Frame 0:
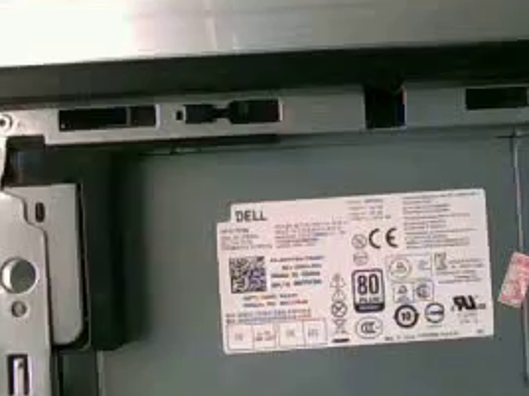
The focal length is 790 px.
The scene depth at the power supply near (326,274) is 223 mm.
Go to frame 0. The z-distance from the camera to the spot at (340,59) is 211 mm.
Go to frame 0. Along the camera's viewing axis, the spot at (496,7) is 373 mm out.
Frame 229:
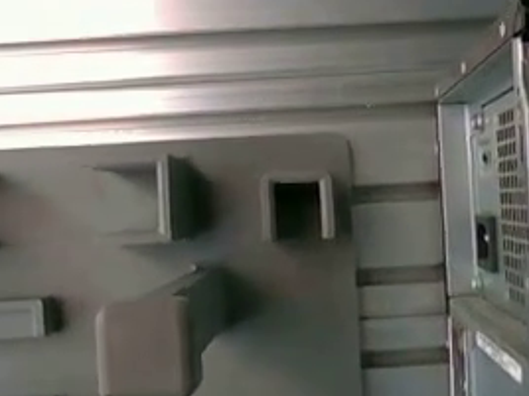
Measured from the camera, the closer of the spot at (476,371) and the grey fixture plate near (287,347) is the spot at (476,371).
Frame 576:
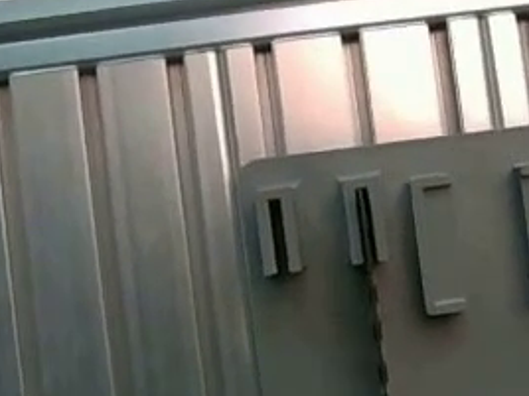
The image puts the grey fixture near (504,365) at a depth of 332 mm.
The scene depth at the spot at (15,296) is 358 mm.
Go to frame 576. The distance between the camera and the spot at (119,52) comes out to 355 mm.
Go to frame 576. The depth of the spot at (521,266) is 331 mm.
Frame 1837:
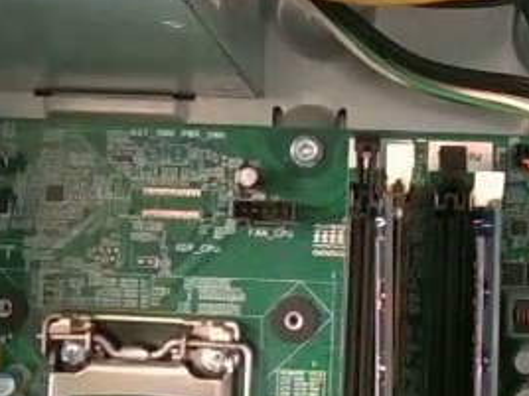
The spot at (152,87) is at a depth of 203 mm.
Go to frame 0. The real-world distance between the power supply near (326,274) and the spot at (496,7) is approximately 212 mm.
